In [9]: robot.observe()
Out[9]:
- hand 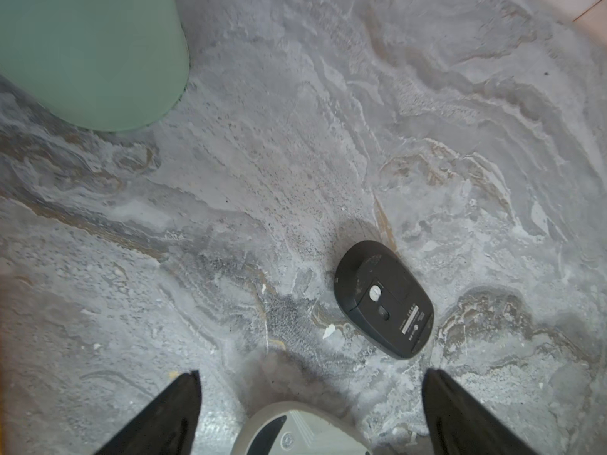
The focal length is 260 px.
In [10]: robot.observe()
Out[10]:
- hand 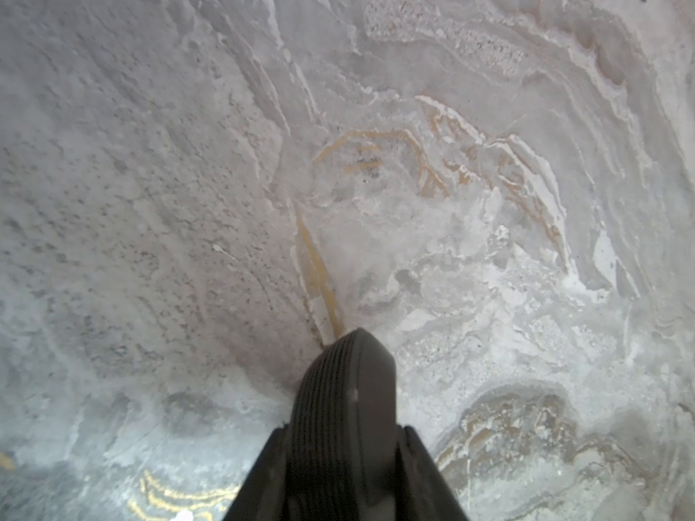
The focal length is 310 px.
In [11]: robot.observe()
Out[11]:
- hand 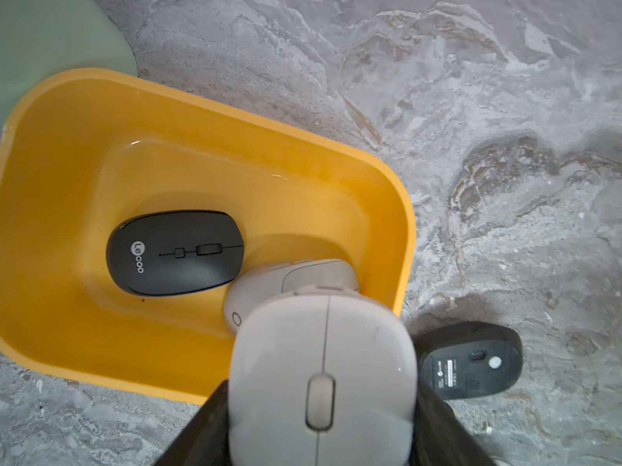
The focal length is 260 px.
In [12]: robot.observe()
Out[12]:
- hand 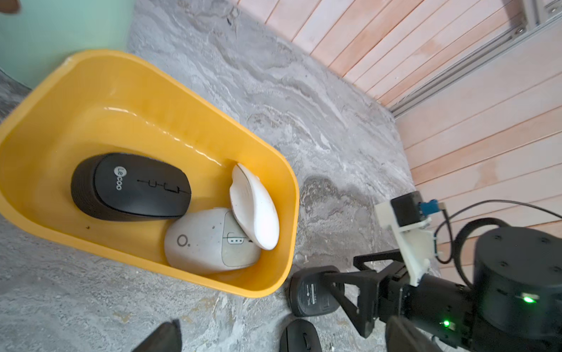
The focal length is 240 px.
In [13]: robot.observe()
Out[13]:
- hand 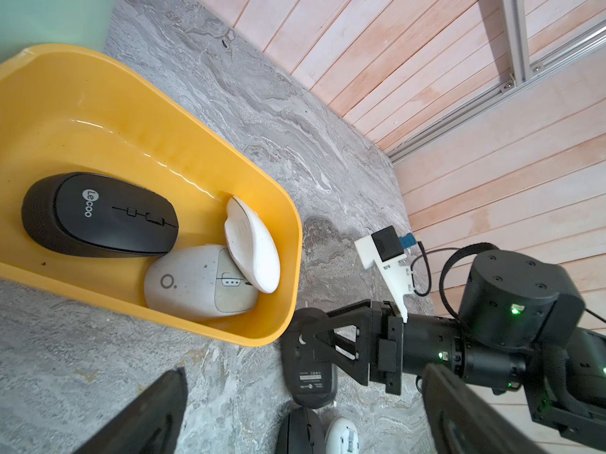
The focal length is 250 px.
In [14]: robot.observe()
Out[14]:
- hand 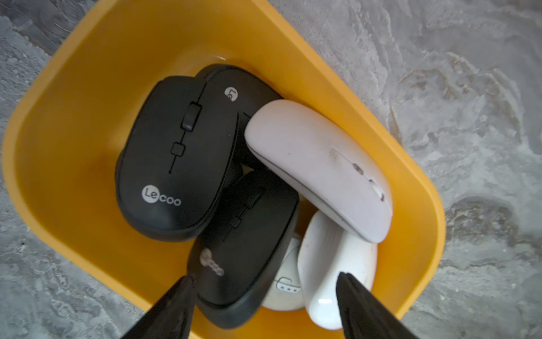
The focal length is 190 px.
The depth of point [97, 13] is 90 mm.
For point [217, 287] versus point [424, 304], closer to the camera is point [217, 287].
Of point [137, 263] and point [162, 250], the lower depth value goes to point [137, 263].
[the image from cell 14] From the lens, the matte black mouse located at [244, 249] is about 111 mm away.
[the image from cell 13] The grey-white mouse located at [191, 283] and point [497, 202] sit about 764 mm from each other.
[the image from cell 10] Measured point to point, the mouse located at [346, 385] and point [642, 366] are 243 mm apart.
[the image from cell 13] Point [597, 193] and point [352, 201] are 518 mm apart.
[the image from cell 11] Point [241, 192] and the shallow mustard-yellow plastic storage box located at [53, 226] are 124 mm apart.
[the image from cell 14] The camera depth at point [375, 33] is 170 mm.
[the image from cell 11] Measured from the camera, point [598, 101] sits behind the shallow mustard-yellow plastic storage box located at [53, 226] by 61 mm.
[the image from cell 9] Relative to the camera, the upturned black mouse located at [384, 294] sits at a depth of 185 mm.
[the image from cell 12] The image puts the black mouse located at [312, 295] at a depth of 300 mm.
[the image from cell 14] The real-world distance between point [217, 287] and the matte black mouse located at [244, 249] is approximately 24 mm.
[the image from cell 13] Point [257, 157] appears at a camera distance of 376 mm.
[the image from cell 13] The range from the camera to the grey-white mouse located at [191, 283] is 211 mm.
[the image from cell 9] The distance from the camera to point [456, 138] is 242 mm.
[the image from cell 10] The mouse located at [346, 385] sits 81 mm from the camera.
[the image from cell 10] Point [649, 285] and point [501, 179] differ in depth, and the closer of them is point [501, 179].
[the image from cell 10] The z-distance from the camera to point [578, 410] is 192 mm.
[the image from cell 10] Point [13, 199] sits 87 mm from the camera.
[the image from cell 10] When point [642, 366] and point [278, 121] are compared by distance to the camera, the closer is point [278, 121].
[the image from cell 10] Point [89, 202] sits 94 mm from the camera.
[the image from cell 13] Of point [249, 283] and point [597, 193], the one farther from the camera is point [597, 193].
